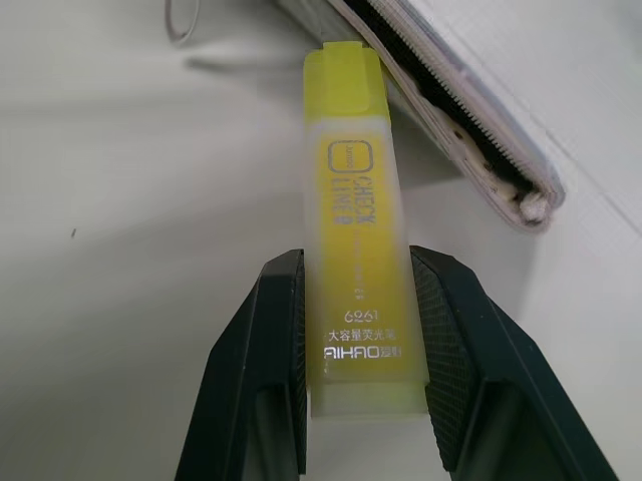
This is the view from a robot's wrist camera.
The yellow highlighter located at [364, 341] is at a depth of 7.7 cm.
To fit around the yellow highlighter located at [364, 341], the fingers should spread 2.2 cm.
